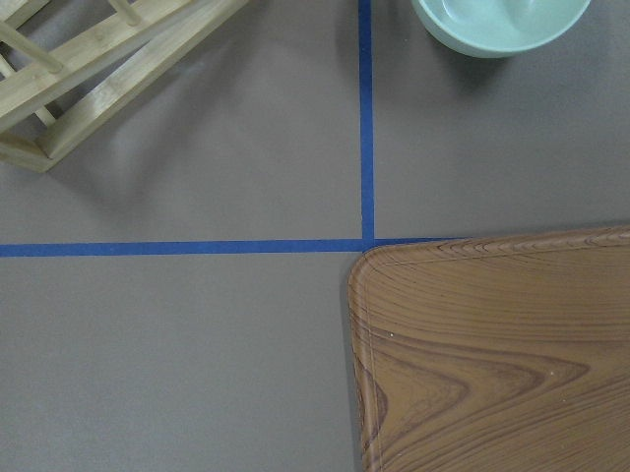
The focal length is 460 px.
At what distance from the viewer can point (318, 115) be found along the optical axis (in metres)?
0.374

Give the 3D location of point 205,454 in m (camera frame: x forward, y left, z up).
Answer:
(0.370, 0.089, -0.175)

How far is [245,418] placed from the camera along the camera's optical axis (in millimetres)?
371

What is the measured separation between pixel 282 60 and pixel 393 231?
0.547 feet

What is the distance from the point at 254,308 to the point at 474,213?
19.6 centimetres

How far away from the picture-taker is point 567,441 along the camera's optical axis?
1.197 ft

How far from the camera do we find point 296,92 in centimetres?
37.4

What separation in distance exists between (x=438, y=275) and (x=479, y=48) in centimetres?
17.0

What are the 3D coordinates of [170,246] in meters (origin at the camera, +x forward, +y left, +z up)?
(0.372, 0.117, -0.006)

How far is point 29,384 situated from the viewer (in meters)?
0.370

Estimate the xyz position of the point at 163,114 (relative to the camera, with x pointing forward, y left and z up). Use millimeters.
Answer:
(372, 123, 101)

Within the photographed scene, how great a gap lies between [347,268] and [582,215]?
197mm

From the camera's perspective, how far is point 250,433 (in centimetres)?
37.1

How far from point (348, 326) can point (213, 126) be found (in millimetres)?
197

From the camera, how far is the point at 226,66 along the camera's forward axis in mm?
373

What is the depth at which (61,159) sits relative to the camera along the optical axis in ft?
1.213

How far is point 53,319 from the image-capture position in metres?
0.370

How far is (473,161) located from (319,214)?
0.439 feet
